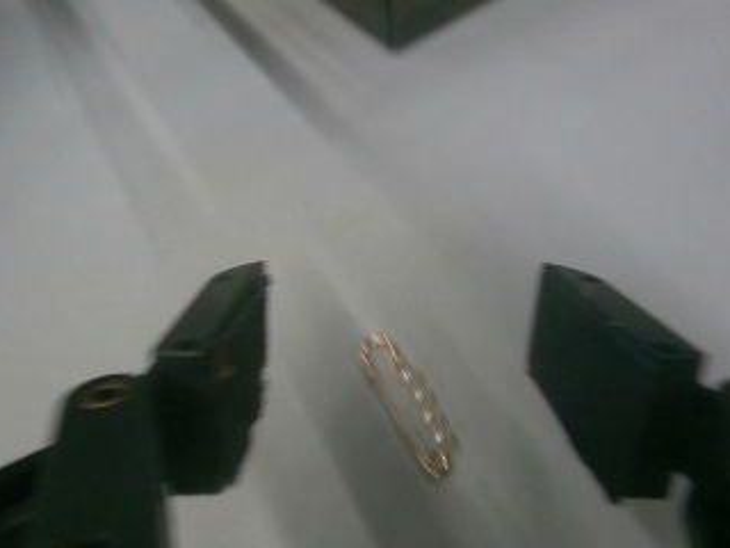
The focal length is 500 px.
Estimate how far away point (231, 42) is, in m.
0.22
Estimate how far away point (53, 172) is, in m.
0.19
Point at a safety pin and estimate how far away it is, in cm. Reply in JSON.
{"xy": [416, 416], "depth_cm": 12.6}
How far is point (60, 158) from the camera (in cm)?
19.2
